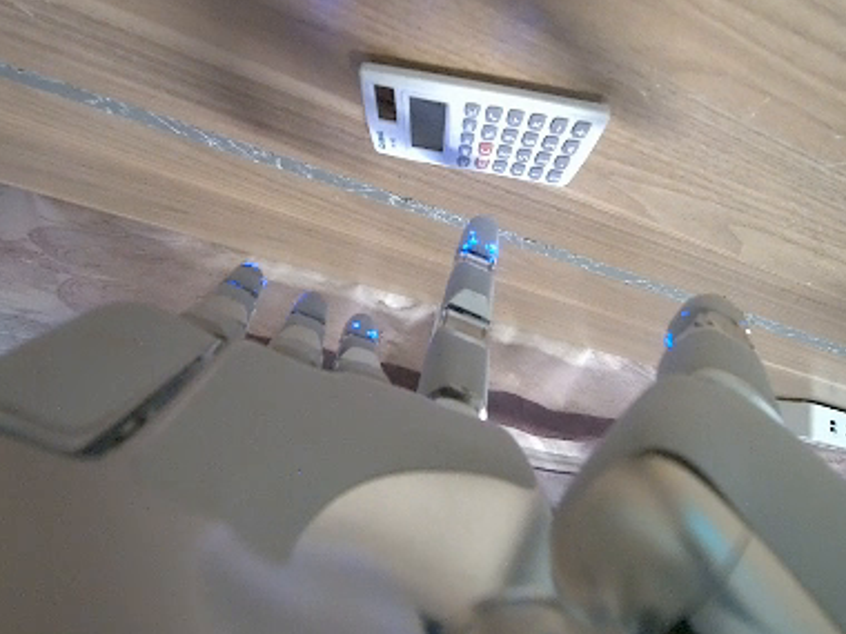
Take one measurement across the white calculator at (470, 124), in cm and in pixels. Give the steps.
Real size ≈ 8.5 cm
Endpoints: (365, 105), (593, 147)
Apparent size = sqrt((593 - 365)^2 + (147 - 105)^2) = 232 px
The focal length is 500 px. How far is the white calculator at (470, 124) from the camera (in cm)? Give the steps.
Distance = focal length * real size / apparent size = 500 * 8.5 / 232 = 18.3 cm
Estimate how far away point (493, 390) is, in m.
0.572
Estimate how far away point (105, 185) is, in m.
0.380
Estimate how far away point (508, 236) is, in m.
0.309
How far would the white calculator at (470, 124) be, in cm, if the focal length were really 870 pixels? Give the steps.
Distance = focal length * real size / apparent size = 870 * 8.5 / 232 = 31.9 cm
